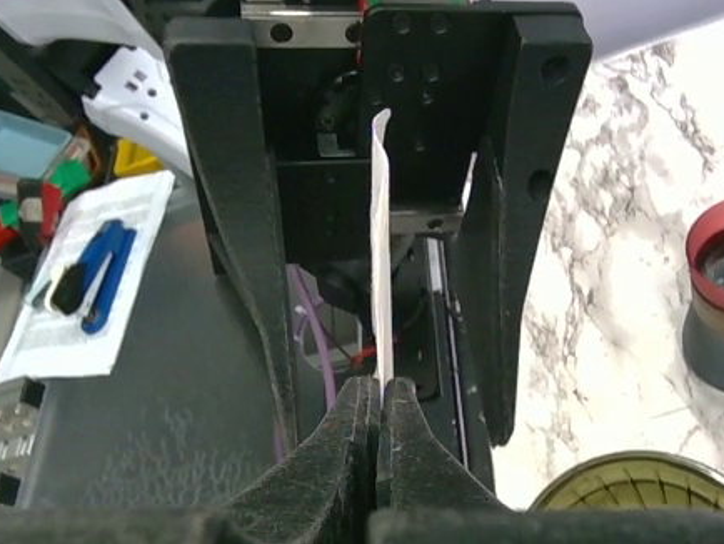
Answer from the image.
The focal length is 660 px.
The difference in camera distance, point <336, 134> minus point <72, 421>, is -0.545 m.
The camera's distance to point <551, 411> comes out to 0.503 m.
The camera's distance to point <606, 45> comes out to 0.723 m.
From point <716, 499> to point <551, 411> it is 0.260 m.
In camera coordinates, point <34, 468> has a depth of 0.738 m.
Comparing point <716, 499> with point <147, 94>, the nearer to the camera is point <716, 499>.
